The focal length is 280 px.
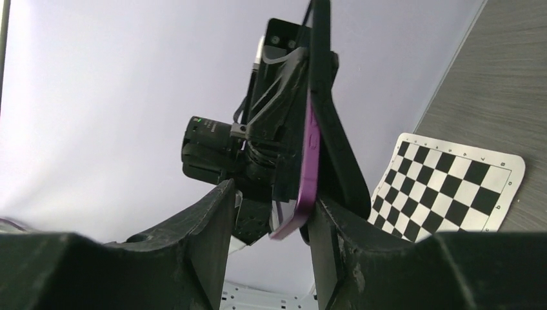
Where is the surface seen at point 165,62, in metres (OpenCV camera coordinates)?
(-0.254, -0.216, 0.643)

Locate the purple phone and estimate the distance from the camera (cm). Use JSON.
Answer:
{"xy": [309, 161], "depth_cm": 12.2}

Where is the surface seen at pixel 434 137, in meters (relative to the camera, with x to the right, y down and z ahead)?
(0.336, -0.039, 0.585)

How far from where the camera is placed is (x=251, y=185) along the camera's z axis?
1.078 feet

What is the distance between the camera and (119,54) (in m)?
0.629

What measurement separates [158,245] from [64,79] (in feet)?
2.492

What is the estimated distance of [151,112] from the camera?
0.676 metres

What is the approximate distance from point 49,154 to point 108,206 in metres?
0.190

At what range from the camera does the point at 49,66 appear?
2.057 ft

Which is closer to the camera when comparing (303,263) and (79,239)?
(79,239)

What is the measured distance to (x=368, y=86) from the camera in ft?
2.282

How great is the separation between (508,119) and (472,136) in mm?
62

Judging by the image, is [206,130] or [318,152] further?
[206,130]

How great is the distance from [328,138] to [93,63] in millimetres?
701

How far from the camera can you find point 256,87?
239 mm

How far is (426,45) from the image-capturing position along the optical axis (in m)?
0.675

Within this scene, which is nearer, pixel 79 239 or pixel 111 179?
pixel 79 239

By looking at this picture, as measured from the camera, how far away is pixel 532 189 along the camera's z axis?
0.371 meters
